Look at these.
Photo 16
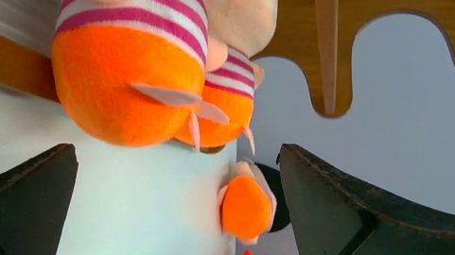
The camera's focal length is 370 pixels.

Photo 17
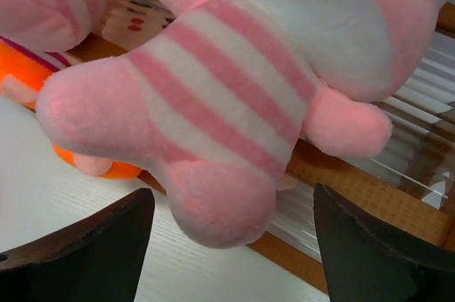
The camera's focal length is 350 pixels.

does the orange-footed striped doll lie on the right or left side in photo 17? Left
